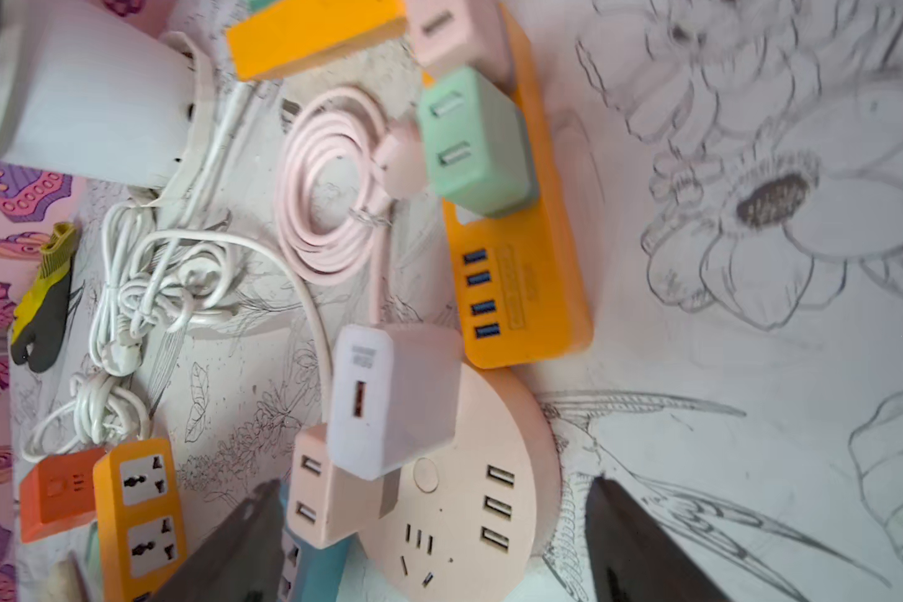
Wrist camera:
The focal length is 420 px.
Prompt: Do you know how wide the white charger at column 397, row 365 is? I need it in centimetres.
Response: ~5.5cm

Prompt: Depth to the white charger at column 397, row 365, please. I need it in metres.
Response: ~0.153m

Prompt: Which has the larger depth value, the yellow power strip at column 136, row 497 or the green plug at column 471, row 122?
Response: The yellow power strip

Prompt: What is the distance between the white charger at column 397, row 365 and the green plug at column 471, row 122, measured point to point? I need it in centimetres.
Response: ~8.4cm

